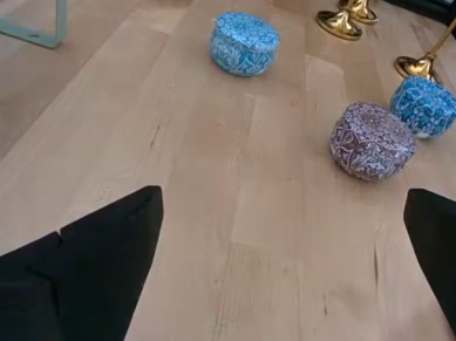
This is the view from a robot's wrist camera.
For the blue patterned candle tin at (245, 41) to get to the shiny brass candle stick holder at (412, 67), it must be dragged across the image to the right.
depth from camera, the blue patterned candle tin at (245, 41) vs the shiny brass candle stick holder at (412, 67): closer
